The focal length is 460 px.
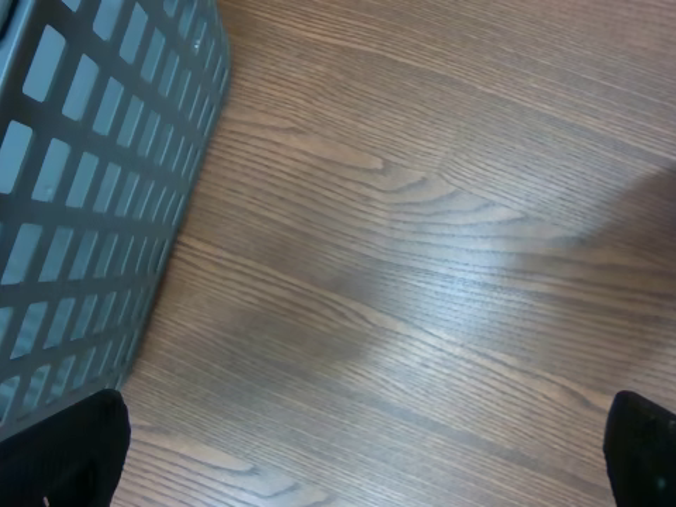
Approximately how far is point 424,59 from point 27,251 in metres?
0.338

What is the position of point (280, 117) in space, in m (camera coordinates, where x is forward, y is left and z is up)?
(0.406, 0.050, 0.120)

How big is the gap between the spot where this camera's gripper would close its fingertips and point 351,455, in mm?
326

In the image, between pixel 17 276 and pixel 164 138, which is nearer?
pixel 17 276

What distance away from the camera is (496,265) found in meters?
0.389

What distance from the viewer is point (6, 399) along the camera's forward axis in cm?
21.5

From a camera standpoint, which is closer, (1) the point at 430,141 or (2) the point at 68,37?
(2) the point at 68,37

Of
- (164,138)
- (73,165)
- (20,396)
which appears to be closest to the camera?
(73,165)

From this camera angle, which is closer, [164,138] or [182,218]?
[164,138]

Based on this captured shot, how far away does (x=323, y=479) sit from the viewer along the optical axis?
0.391 m

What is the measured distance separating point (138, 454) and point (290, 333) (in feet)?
0.555

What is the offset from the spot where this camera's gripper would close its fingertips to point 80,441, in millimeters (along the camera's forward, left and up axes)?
(-19, 46, 3)

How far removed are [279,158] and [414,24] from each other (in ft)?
0.556

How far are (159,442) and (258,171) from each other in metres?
0.251

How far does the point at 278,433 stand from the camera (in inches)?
15.54

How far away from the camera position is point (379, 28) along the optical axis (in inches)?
15.93

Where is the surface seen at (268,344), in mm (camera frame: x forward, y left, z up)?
(398, 60, -78)

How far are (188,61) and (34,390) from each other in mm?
202

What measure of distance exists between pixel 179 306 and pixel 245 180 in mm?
123

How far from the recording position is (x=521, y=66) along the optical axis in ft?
1.298

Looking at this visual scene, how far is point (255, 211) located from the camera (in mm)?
404

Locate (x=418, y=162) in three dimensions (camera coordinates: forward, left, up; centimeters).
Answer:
(39.7, -7.1, 7.9)

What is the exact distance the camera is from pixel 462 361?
388 mm

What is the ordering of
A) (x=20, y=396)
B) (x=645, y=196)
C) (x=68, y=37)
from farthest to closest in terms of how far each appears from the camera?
1. (x=645, y=196)
2. (x=20, y=396)
3. (x=68, y=37)

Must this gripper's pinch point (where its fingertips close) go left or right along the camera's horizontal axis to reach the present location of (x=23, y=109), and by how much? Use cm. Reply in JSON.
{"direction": "left", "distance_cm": 11.4}

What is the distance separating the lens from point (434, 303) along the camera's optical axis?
391 millimetres

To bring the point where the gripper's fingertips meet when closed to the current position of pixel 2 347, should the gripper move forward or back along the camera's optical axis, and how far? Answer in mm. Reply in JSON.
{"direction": "forward", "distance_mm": 104}
